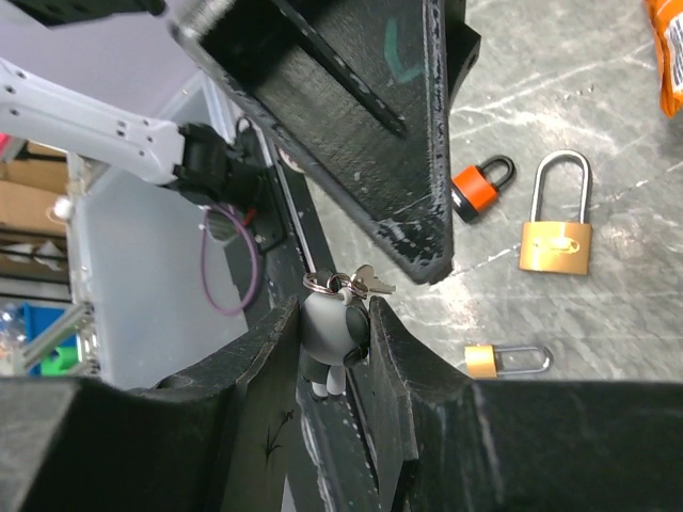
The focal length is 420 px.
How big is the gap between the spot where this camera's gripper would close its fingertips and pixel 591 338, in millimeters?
302

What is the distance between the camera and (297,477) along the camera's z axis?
0.493m

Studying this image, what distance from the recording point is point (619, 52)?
378 mm

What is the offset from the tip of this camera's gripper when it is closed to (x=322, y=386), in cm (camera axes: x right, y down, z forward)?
(-0.4, 3.0, 0.5)

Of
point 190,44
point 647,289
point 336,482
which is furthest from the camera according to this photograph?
point 336,482

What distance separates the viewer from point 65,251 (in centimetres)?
215.7

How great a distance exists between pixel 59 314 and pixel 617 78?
2190 millimetres

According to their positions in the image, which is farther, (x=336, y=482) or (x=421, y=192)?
(x=336, y=482)

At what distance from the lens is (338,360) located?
0.446ft

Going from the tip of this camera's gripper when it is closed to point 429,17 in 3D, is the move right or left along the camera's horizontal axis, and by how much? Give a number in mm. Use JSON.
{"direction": "right", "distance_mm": 25}

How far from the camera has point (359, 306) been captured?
0.451 feet

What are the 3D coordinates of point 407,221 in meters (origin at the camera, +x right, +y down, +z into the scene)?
(0.014, -0.008, 0.103)

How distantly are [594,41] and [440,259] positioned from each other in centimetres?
41.1

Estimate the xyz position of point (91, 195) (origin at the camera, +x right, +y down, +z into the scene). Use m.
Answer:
(-0.558, -0.125, 0.900)

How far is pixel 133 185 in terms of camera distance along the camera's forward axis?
2.651 feet

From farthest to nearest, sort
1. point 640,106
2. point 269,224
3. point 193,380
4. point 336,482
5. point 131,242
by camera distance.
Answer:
1. point 131,242
2. point 269,224
3. point 336,482
4. point 640,106
5. point 193,380

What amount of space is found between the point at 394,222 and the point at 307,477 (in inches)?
18.50

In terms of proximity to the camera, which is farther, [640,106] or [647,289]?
[640,106]

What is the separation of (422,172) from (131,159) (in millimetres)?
433

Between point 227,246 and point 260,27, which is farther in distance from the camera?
point 227,246

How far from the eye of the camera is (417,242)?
102mm

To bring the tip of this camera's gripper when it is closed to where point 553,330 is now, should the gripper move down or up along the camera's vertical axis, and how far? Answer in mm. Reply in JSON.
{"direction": "down", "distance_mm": 50}

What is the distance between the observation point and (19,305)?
1.789 meters

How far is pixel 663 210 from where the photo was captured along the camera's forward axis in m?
0.342

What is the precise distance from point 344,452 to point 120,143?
0.411 m

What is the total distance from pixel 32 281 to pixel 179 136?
2.004 m

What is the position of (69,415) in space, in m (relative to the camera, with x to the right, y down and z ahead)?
(-0.022, 0.013, 0.032)
